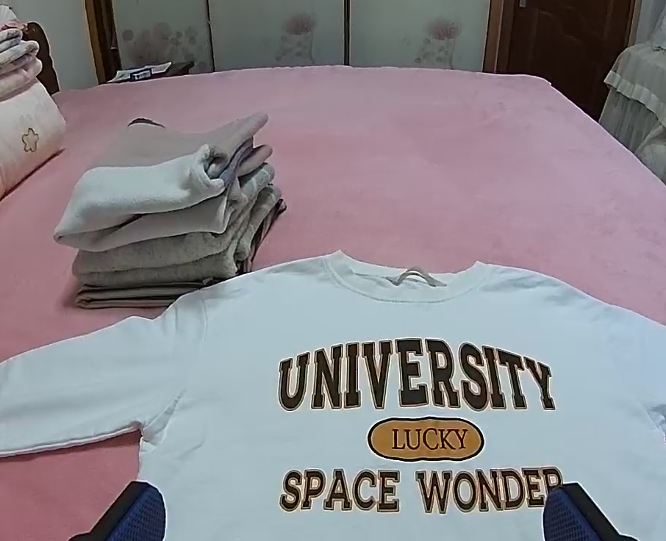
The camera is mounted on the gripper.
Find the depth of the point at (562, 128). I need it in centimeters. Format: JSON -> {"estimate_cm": 101.9}
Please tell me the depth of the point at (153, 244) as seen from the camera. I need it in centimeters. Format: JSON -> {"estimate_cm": 50.2}
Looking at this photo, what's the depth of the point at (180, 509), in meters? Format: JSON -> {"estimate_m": 0.308}
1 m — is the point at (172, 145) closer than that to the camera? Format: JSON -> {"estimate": true}
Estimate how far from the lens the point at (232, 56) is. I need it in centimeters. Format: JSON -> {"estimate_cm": 217.9}
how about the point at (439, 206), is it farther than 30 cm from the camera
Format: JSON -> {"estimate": true}
